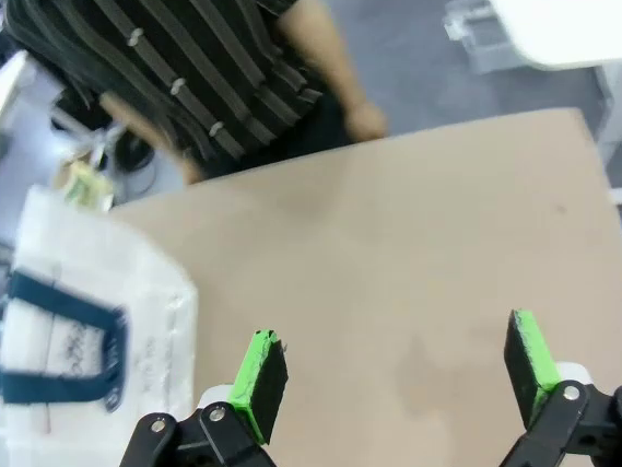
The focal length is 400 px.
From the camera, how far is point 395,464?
374mm

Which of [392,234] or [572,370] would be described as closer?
[572,370]

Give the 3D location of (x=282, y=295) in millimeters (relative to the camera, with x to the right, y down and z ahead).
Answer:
(-37, 80, 508)

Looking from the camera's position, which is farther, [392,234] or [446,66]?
[446,66]

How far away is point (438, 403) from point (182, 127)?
522 millimetres

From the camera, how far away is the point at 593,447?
0.233 feet

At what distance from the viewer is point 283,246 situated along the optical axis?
53.7 centimetres

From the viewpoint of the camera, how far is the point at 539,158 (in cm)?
44.7

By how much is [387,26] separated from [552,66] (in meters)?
1.700

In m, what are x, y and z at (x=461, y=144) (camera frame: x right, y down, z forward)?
(0.200, -0.118, 0.496)

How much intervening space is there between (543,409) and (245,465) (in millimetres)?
67

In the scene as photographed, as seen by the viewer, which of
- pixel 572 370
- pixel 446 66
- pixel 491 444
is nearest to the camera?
pixel 572 370

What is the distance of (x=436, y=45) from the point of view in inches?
69.76

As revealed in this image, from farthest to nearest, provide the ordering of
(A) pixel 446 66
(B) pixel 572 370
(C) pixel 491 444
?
(A) pixel 446 66
(C) pixel 491 444
(B) pixel 572 370

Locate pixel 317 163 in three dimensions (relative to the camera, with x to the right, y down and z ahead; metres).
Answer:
(0.009, -0.102, 0.573)

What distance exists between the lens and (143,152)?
2.255m

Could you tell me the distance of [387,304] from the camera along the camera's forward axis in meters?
0.451

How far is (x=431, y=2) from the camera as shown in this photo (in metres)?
1.926

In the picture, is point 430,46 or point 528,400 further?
point 430,46

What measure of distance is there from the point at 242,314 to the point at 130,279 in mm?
160

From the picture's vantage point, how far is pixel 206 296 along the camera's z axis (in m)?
0.553

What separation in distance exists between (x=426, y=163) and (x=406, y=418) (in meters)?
0.317

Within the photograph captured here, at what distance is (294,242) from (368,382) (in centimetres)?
20.9
